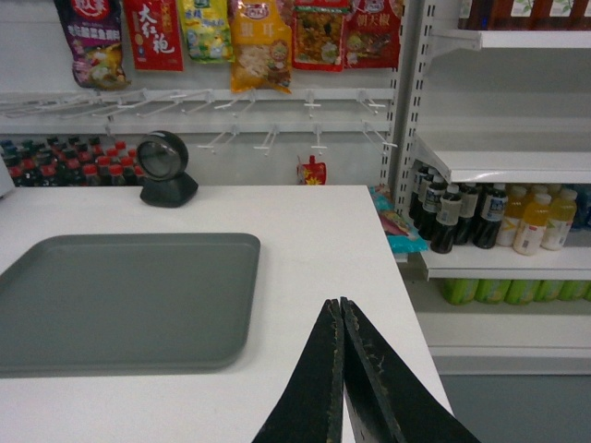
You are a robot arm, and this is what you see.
**Is pixel (267, 46) less than 130 cm from the camera?**
Yes.

**Which is at a greater distance from the camera, pixel (299, 406) or pixel (481, 224)?**
Pixel (481, 224).

**Farther one, pixel (409, 60) or pixel (354, 348)?**
Pixel (409, 60).

**How far is pixel (323, 416) away from pixel (481, 224)? Report lengths in cm.**
116.7 cm.

**Estimate the distance that separates pixel (354, 348) and pixel (409, 60). Report lengths in cm.**
118.6 cm.

**Is the camera more than 4 cm away from pixel (323, 416)?**
Yes.

**How far does the camera sit from pixel (561, 245)? Report lengths in cm.**
111.0 cm.

**what is distance between pixel (267, 46) and pixel (299, 406)
Report lengths in cm.**
108.7 cm.

